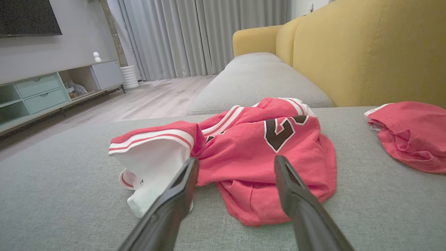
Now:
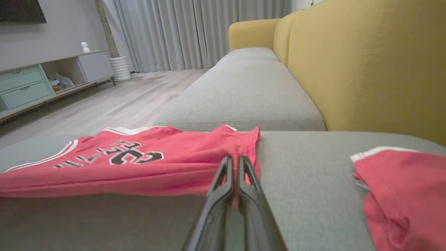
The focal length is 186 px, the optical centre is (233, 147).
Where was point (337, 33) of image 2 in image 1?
[342, 31]
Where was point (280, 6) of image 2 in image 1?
[280, 15]
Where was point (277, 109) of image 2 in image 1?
[294, 95]
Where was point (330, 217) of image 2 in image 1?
[355, 144]
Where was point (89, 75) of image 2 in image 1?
[101, 83]
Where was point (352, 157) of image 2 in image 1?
[365, 113]
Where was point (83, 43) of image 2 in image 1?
[95, 53]
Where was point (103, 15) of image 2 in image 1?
[113, 27]
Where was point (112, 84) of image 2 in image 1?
[122, 91]
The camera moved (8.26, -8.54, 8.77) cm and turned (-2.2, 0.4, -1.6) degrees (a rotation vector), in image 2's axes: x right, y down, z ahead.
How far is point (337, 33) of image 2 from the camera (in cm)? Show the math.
Match in image 1: (342, 31)
Lens distortion: small
Corrected for the turn = (342, 31) rotated by (2.2, -0.4, 1.6) degrees = (346, 25)
Shift in x = 346 - 337 = 9 px, too small to triangulate
Depth by eye: about 52.2 cm
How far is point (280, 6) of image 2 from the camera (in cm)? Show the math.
Match in image 1: (280, 15)
Lens distortion: small
Corrected for the turn = (280, 15) rotated by (2.2, -0.4, 1.6) degrees = (284, 6)
Shift in x = 284 - 280 = 4 px, too small to triangulate
Depth by eye: about 298.0 cm
